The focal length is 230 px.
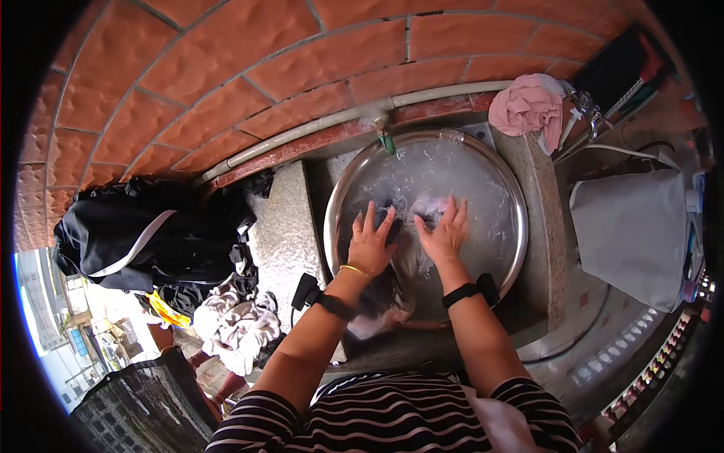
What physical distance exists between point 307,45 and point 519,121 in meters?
0.368

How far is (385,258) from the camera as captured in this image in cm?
46.7

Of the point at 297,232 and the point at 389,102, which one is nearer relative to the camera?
the point at 389,102

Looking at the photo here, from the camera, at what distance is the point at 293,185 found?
524 millimetres

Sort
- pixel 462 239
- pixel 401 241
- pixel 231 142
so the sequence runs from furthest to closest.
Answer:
1. pixel 401 241
2. pixel 462 239
3. pixel 231 142

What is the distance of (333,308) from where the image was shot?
14.51 inches

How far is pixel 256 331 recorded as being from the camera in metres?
0.473

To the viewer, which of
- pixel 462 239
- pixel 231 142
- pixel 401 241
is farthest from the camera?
pixel 401 241

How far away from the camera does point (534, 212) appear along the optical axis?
0.434 m

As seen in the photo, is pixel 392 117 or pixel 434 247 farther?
pixel 434 247

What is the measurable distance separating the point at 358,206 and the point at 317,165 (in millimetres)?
183

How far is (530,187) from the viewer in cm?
42.7

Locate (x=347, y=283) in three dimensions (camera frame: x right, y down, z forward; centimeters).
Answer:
(-3.6, 10.4, 39.8)

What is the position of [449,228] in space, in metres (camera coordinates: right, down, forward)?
(0.176, 0.010, 0.483)

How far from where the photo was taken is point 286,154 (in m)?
0.430

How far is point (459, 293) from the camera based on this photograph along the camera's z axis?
1.356 ft

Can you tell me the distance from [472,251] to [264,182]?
545 millimetres

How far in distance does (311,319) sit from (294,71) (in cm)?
36.5

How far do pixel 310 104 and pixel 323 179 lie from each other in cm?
30.6

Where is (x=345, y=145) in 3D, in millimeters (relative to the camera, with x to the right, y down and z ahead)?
(-59, -198, 563)

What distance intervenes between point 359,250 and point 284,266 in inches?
7.65

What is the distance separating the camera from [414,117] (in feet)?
1.303

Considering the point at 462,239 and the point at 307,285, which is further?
the point at 462,239
